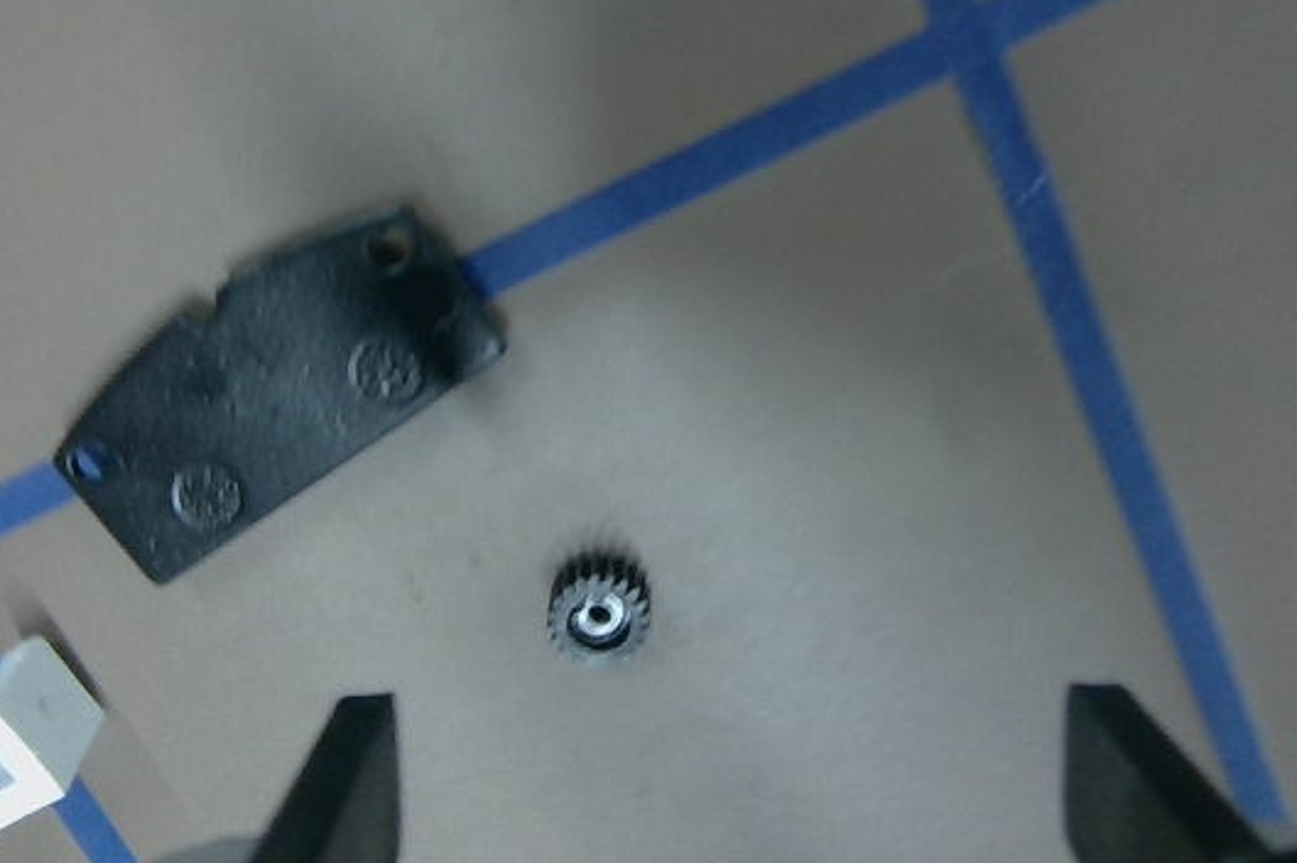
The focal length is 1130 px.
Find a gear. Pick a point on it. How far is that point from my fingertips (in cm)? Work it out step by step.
Where the fingertips would meet: at (724, 717), depth ≈ 16.0 cm
Gear: at (599, 601), depth ≈ 24.8 cm
Ahead = object depth − fingertip depth = 24.8 − 16.0 = 8.8 cm
Right of the fingertips ≈ -2.1 cm
Down from the fingertips ≈ 0.7 cm
Total distance = √(ahead² + right² + down²) = √(8.8² + (-2.1)² + 0.7²) = 9.1 cm
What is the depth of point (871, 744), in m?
0.26
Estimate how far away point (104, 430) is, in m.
0.23
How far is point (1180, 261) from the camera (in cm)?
23.0
